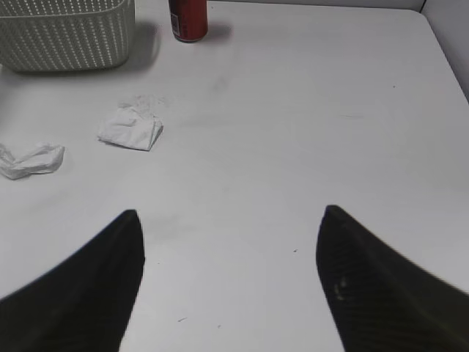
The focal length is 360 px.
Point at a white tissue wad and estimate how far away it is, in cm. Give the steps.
Pixel: (129, 130)
Edge pixels: (108, 119), (154, 141)
Size in the image = sqrt((154 - 108)^2 + (141 - 119)^2) = 51 px
Real size ≈ 6.2 cm
Distance from the camera = focal length * real size / size in the image = 360 * 6.2 / 51 = 43.8 cm
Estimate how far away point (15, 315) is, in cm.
6.5
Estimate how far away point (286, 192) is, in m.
0.38
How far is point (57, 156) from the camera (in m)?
0.40
